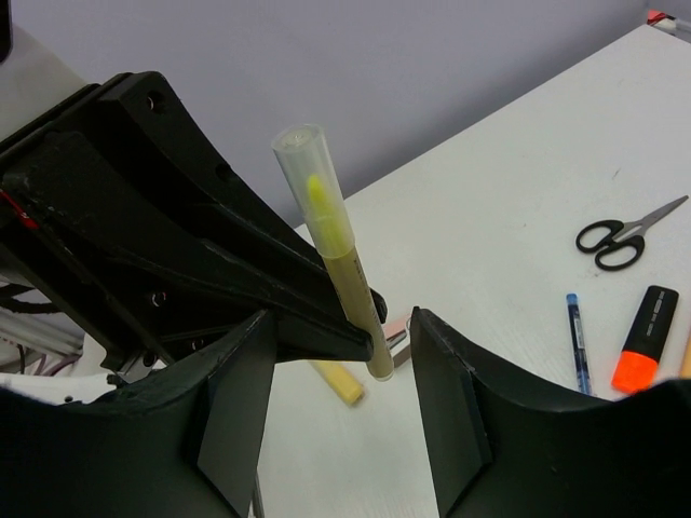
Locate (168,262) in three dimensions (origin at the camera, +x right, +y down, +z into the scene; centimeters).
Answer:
(-5.4, 0.2, 13.3)

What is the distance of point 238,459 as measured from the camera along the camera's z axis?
0.322 feet

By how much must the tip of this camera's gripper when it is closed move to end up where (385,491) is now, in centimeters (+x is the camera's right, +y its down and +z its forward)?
(4.2, 20.0, 24.8)

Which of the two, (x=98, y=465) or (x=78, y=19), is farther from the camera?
(x=78, y=19)

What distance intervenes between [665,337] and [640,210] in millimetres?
146

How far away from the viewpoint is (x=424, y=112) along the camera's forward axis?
0.613m

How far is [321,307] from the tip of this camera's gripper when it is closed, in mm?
9

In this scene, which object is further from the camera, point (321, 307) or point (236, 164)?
point (236, 164)

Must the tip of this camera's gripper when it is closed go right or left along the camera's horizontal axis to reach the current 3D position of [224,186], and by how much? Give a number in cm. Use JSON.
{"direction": "left", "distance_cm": 4.3}

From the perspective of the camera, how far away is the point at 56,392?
0.378 meters

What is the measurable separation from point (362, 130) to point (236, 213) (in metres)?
0.482

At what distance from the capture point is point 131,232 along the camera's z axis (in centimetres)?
12.8

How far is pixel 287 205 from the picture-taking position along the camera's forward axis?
654 mm

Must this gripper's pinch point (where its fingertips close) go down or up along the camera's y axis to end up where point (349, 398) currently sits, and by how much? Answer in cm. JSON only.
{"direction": "down", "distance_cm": 12.9}

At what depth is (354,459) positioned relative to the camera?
42.6cm

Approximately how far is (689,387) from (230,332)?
101mm

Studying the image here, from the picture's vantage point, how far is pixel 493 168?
0.554m

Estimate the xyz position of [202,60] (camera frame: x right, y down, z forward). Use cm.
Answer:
(-15.7, -22.1, 47.5)

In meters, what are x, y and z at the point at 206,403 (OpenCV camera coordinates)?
(-0.025, 0.027, 0.077)

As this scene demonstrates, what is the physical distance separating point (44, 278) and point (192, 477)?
3.98 inches

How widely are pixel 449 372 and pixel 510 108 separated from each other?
60.0cm

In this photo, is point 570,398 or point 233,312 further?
point 233,312

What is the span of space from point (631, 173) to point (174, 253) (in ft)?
1.683

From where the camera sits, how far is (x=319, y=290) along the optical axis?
16.4cm

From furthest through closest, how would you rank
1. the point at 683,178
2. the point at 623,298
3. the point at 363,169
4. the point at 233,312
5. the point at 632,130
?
the point at 363,169 → the point at 632,130 → the point at 683,178 → the point at 623,298 → the point at 233,312

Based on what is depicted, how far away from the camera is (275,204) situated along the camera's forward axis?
0.645 meters

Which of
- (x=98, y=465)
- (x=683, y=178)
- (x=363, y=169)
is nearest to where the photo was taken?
(x=98, y=465)
